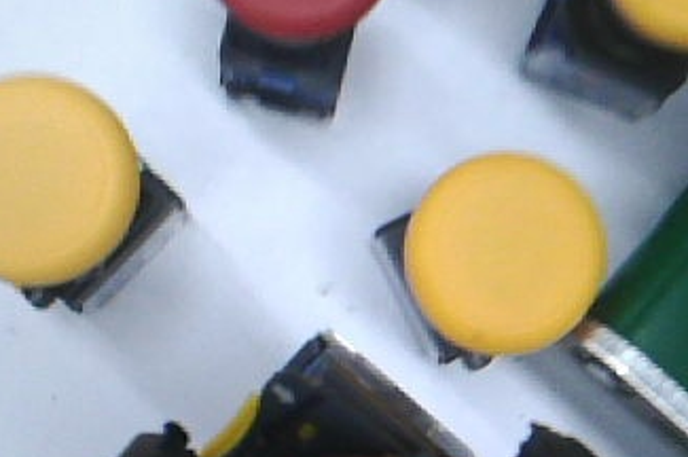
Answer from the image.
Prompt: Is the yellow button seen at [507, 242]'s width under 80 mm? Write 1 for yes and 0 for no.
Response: 1

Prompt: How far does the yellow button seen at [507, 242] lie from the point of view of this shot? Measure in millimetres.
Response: 196 mm

